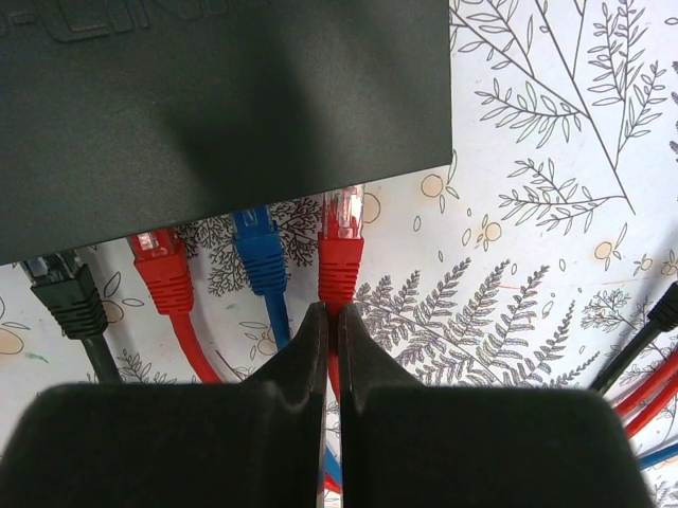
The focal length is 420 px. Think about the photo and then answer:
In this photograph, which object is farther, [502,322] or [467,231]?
[502,322]

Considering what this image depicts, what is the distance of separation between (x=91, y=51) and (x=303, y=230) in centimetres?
7.7

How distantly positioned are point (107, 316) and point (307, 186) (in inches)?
3.55

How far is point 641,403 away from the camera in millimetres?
238

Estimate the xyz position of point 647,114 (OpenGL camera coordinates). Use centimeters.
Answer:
(11.0, 5.2, -14.7)

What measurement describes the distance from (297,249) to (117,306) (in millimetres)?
65

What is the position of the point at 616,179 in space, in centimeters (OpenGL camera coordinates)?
(10.6, 3.1, -15.8)

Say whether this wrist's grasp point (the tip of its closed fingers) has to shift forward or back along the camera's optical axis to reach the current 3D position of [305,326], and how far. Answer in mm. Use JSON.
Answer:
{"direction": "back", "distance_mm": 34}

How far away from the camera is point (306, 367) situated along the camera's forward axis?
8.7cm

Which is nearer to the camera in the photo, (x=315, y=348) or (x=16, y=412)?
(x=315, y=348)

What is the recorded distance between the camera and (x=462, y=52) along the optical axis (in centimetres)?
12.4

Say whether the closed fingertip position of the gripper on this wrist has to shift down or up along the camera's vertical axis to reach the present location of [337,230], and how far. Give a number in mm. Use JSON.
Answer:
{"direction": "up", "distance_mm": 27}

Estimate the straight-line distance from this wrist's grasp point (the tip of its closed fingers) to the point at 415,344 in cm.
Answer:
4.9

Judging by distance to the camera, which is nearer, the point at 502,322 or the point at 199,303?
the point at 199,303

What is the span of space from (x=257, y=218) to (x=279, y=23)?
0.050 metres

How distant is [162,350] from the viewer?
15.5 centimetres

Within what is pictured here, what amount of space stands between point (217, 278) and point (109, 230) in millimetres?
49

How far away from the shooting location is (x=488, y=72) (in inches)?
5.07

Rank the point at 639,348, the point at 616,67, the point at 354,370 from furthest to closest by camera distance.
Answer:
1. the point at 639,348
2. the point at 616,67
3. the point at 354,370

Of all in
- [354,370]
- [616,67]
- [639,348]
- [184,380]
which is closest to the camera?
[354,370]

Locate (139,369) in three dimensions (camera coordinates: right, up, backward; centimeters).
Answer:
(-7.6, -4.2, -15.7)

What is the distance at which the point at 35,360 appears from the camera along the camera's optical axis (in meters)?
0.146

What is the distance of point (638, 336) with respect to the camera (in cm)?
19.6

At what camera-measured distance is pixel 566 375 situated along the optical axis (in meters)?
0.212

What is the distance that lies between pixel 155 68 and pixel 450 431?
0.292 ft

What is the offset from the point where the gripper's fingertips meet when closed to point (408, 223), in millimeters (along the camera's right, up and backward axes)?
(26, 32, 0)

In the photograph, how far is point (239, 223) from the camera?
11.8 cm
